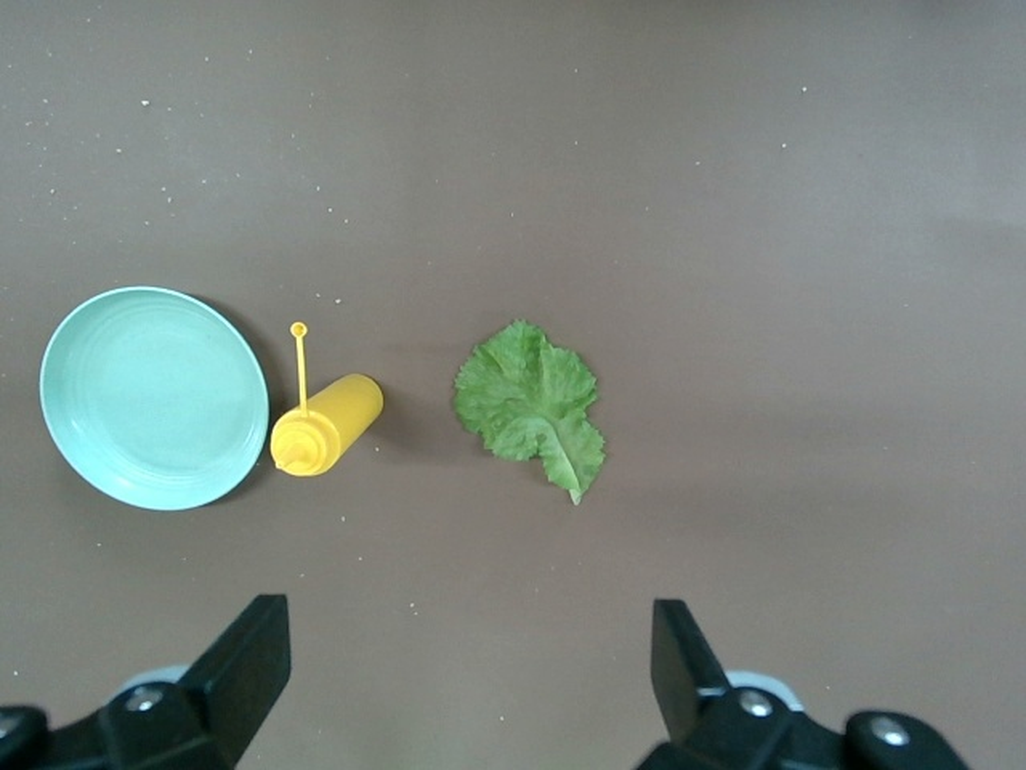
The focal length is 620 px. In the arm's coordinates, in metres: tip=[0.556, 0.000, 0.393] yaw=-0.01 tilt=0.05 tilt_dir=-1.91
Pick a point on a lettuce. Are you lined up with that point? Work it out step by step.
Lettuce: at (525, 392)
Spot straight below the gripper: (507, 384)
Gap right in the image ≈ 0.015 m
Gap up in the image ≈ -0.007 m
Image right, in the arm's axes = (cos(yaw), sin(yaw)) = (cos(-0.01), sin(-0.01)) = (1.000, -0.010)
Image up, in the arm's axes = (-sin(yaw), cos(yaw)) = (0.010, 1.000)
Move = gap right × image right + gap up × image up = 0.015 × (1.000, -0.010) + (-0.007) × (0.010, 1.000) = (0.015, -0.007) m
New position = tip + move = (0.556, 0.000) + (0.015, -0.007) = (0.571, -0.007) m
Length of the move = √(0.015² + (-0.007)²) = 0.017 m
Lined up (within 0.02 m)? 0.017 < 0.02, so yes
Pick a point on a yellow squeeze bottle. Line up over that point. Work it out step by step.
Yellow squeeze bottle: at (315, 432)
Spot straight below the gripper: (507, 384)
Gap right in the image ≈ -0.125 m
Gap up in the image ≈ -0.008 m
Image right, in the arm's axes = (cos(yaw), sin(yaw)) = (cos(-0.01), sin(-0.01)) = (1.000, -0.010)
Image up, in the arm's axes = (-sin(yaw), cos(yaw)) = (0.010, 1.000)
Move = gap right × image right + gap up × image up = -0.125 × (1.000, -0.010) + (-0.008) × (0.010, 1.000) = (-0.125, -0.007) m
New position = tip + move = (0.556, 0.000) + (-0.125, -0.007) = (0.431, -0.007) m
Length of the move = √((-0.125)² + (-0.007)²) = 0.125 m
Already lined up (within 0.02 m)? 0.125 ≥ 0.02, so no
